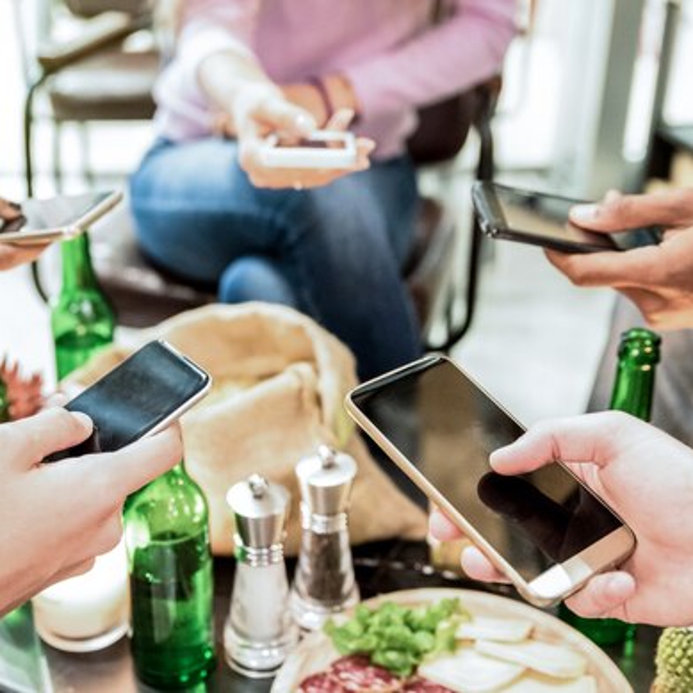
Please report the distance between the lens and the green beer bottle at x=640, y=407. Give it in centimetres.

About 102.6 cm.

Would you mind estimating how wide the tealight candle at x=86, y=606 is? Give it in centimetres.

About 6.5 cm.

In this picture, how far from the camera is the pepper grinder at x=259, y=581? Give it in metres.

About 0.980 m.

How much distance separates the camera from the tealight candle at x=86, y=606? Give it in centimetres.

About 100.4 cm.

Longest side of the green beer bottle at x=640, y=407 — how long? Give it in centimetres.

About 19.3 cm.

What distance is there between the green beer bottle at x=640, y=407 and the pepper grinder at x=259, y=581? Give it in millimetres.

About 258 mm.

